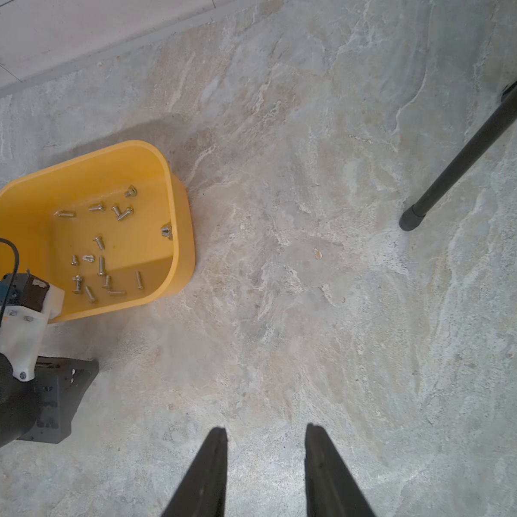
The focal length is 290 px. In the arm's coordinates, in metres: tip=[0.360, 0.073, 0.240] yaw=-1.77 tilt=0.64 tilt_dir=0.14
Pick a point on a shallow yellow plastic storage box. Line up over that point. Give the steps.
Shallow yellow plastic storage box: at (93, 178)
Where the gripper would land: (318, 352)
Error right in the image ≈ -0.269 m
Error up in the image ≈ 0.192 m
Image right, in the arm's axes = (cos(yaw), sin(yaw)) = (cos(-1.77), sin(-1.77)) = (-0.198, -0.980)
Image up, in the arm's axes = (-sin(yaw), cos(yaw)) = (0.980, -0.198)
Move = error right * image right + error up * image up = -0.269 * (-0.198, -0.980) + 0.192 * (0.980, -0.198) = (0.241, 0.226) m
Target = tip + move = (0.360, 0.073) + (0.241, 0.226) = (0.601, 0.299) m
Length of the move = sqrt(0.241^2 + 0.226^2) = 0.330 m
Already lined up (within 0.02 m)? 0.330 >= 0.02, so no
